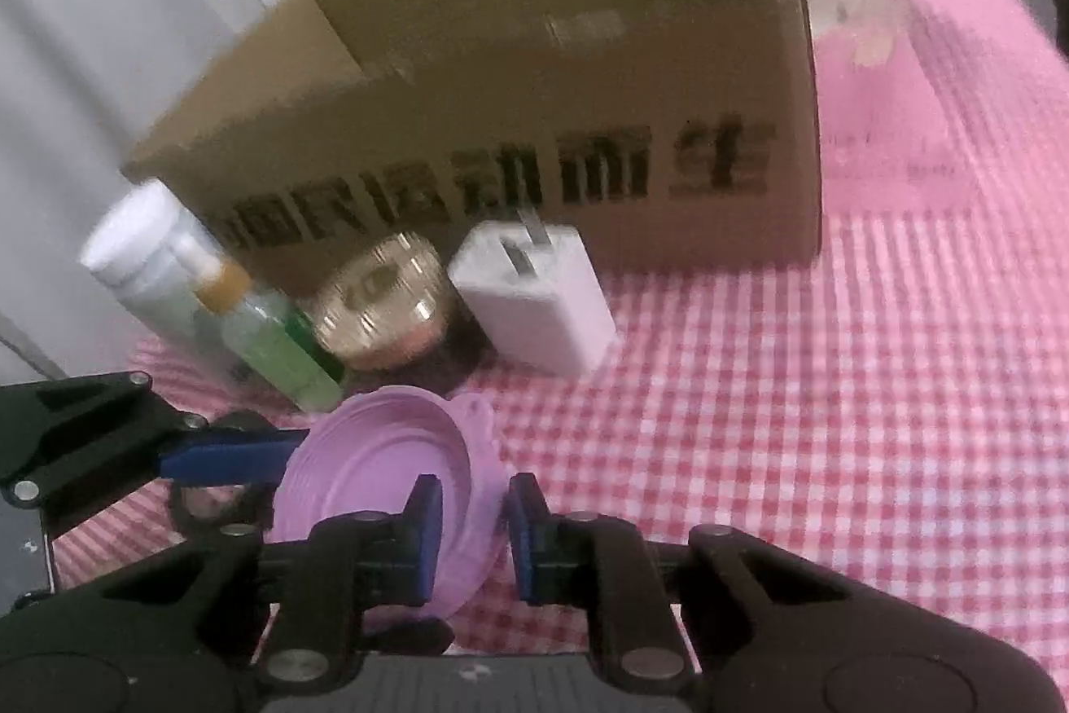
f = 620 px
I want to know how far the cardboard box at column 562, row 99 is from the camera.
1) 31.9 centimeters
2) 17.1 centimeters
2
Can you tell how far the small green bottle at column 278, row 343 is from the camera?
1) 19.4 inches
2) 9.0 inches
2
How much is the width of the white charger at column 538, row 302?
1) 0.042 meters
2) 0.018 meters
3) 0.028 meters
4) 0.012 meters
1
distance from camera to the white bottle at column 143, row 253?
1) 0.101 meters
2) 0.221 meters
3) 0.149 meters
2
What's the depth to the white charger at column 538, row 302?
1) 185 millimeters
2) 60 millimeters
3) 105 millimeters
1
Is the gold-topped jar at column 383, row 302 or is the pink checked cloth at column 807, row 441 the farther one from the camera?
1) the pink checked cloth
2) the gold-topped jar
2
